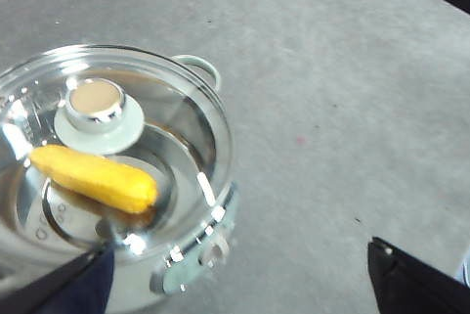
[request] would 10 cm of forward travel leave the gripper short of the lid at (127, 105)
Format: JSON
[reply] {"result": true}
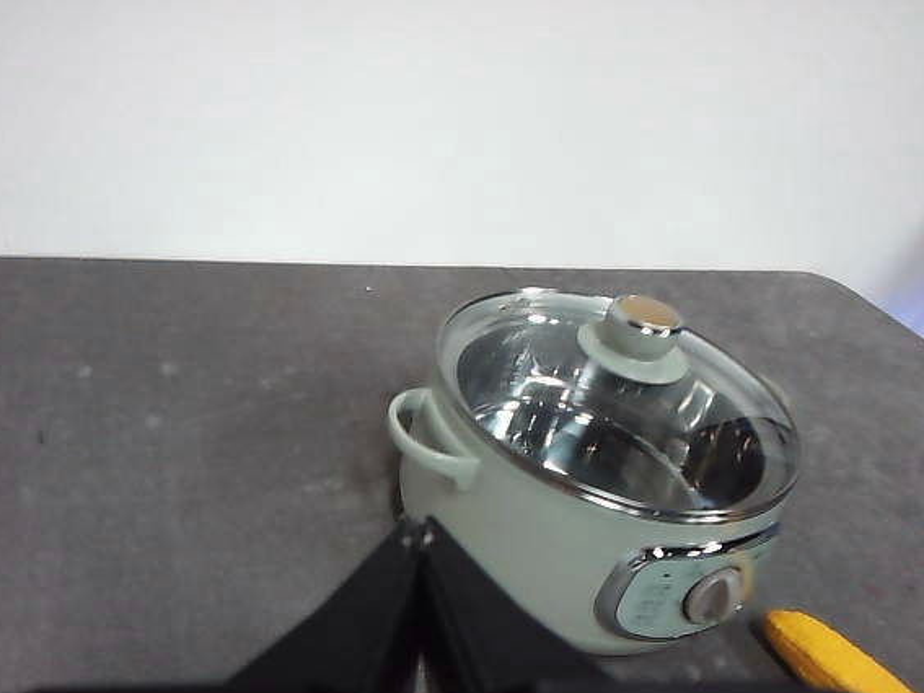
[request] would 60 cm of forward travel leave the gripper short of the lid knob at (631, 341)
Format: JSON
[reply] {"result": false}
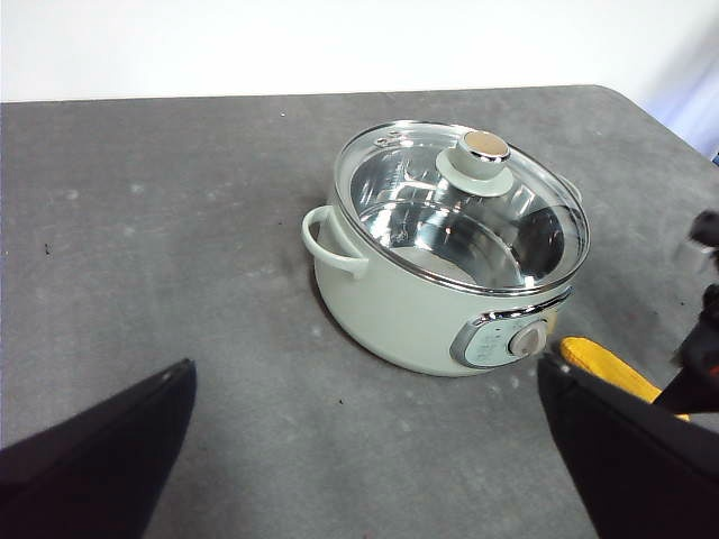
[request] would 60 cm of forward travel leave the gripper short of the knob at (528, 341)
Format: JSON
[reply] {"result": false}
